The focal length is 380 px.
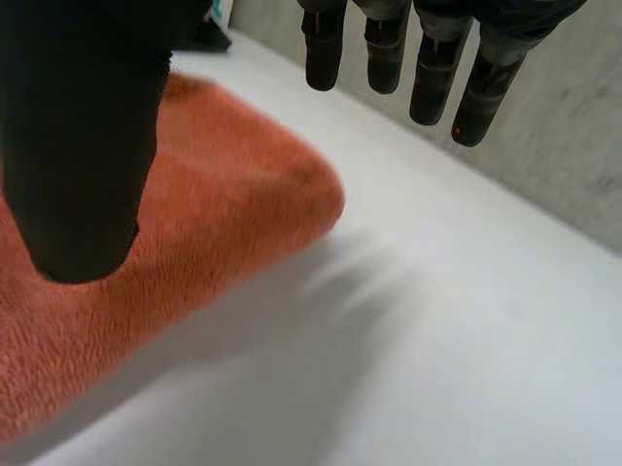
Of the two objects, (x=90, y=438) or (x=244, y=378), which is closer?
(x=90, y=438)

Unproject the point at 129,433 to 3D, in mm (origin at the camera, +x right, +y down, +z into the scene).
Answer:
(-61, 70, 130)

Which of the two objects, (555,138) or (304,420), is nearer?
(304,420)

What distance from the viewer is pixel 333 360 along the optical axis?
189 mm

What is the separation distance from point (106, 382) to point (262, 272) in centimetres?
10.1

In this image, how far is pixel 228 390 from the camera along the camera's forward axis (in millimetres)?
156

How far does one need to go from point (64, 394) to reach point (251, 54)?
67.7 cm

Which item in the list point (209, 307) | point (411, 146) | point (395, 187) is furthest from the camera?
point (411, 146)

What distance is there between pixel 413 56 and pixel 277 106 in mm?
287

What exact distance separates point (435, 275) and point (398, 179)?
0.565ft

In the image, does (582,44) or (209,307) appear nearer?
(209,307)

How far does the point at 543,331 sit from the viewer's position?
282 millimetres

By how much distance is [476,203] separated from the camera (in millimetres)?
474

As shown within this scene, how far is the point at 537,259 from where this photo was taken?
39.5 centimetres

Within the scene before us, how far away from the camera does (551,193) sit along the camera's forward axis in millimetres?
559

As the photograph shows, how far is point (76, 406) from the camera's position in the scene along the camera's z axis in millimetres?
133

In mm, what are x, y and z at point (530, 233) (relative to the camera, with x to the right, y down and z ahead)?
(267, 4, 456)

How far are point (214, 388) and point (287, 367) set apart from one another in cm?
3.6

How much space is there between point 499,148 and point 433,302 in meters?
0.428

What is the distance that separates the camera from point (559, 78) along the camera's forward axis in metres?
0.522

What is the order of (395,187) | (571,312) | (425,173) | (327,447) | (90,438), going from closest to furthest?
(90,438) < (327,447) < (571,312) < (395,187) < (425,173)

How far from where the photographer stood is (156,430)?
13.4cm

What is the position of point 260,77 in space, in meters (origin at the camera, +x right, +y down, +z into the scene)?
(-0.071, -0.233, 0.583)
